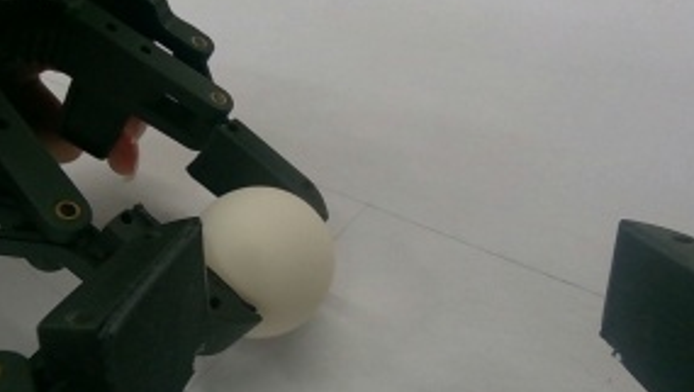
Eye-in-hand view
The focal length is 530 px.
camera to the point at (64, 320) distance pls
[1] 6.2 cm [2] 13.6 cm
[1]
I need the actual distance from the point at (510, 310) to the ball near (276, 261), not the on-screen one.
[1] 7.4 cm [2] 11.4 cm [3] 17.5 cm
[1]
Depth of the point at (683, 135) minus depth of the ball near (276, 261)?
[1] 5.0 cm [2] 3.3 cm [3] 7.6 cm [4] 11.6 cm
[3]
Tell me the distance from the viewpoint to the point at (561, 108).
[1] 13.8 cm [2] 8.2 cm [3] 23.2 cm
[3]
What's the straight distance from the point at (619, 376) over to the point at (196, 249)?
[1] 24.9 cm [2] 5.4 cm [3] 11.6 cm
[3]
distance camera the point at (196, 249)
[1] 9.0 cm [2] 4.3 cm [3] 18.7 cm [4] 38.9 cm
[1]
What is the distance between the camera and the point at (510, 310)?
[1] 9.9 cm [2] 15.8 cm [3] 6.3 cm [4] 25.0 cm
[2]
